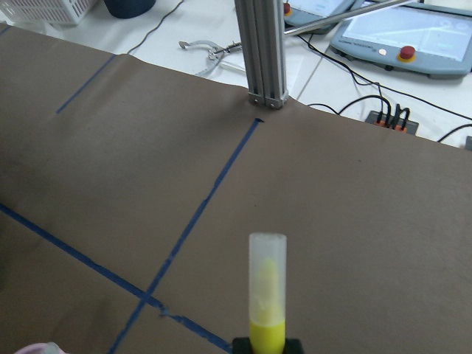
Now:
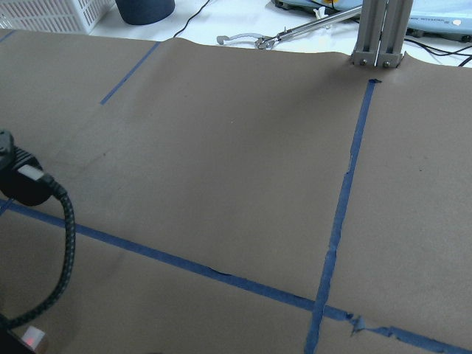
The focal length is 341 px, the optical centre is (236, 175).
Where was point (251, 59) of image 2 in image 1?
[179, 82]
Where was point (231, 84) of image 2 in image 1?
[154, 107]
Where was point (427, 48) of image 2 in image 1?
[354, 75]
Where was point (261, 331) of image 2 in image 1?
[106, 306]
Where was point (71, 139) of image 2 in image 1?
[28, 142]
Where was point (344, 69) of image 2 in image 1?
[242, 105]
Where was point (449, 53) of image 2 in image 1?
[371, 83]
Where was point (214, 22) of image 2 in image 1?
[184, 22]
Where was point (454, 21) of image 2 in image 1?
[380, 51]
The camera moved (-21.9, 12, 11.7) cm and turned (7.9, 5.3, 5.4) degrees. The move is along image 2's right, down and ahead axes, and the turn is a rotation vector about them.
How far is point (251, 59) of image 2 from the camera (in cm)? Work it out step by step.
Same point in image 1: (179, 82)
Lens distortion: small
Without the rotation = (179, 82) rotated by (-7.9, -5.3, -5.4) degrees = (142, 137)
Shift in x = 142 − 251 = -109 px
Pixels from centre = 142 − 236 = -94 px
Depth = (focal length × move right − pixels from centre × move ahead) ÷ shift = (341 × (-21.9) − (-94) × 11.7) ÷ (-109) = (-7467.9 − (-1099.8)) ÷ (-109) = -6368.1 ÷ (-109) = 58.4 cm
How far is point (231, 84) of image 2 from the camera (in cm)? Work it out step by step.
Same point in image 1: (154, 107)
Lens distortion: small
Without the rotation = (154, 107) rotated by (-7.9, -5.3, -5.4) degrees = (117, 163)
Shift in x = 117 − 231 = -114 px
Pixels from centre = 117 − 236 = -119 px
Depth = (focal length × move right − pixels from centre × move ahead) ÷ shift = (341 × (-21.9) − (-119) × 11.7) ÷ (-114) = (-7467.9 − (-1392.3)) ÷ (-114) = -6075.6 ÷ (-114) = 53.3 cm
